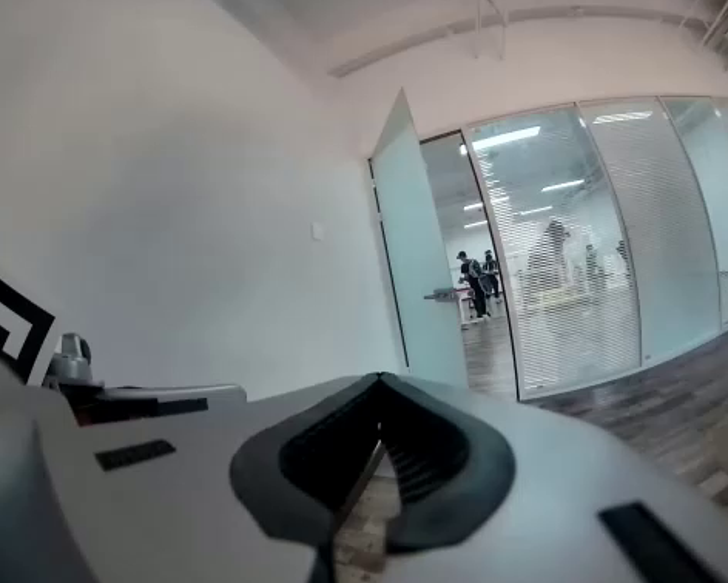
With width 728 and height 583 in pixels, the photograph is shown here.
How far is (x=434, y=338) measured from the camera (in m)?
1.467

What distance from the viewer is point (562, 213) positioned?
1382 millimetres

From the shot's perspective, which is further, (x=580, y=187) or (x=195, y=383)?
(x=580, y=187)

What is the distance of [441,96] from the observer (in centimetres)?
161.0

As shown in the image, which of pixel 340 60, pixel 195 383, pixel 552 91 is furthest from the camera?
pixel 340 60

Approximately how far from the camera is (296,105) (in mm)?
1120

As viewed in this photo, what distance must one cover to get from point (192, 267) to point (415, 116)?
2138 mm

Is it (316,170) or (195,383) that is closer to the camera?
(195,383)

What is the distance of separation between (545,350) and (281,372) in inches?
72.85

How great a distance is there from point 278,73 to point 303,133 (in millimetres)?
403

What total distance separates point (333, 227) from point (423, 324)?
893 millimetres

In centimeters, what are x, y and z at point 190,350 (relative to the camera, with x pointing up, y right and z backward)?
(-17.6, -47.8, -57.1)

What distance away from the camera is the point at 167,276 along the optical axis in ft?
1.745

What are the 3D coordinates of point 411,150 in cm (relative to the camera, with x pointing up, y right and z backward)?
(77.6, 25.5, -111.8)

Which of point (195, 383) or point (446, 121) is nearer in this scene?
point (195, 383)

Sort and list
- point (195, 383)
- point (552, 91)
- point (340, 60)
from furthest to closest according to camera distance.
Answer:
point (340, 60) → point (552, 91) → point (195, 383)

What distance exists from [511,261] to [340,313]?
4.402 ft

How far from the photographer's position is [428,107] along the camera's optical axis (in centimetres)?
167.4

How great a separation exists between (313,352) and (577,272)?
6.319ft

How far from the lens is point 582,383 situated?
1.372m

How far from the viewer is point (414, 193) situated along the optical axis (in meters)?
1.217

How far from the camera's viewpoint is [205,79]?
0.577 m

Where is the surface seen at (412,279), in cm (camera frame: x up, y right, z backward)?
(7.6, 33.3, -157.3)
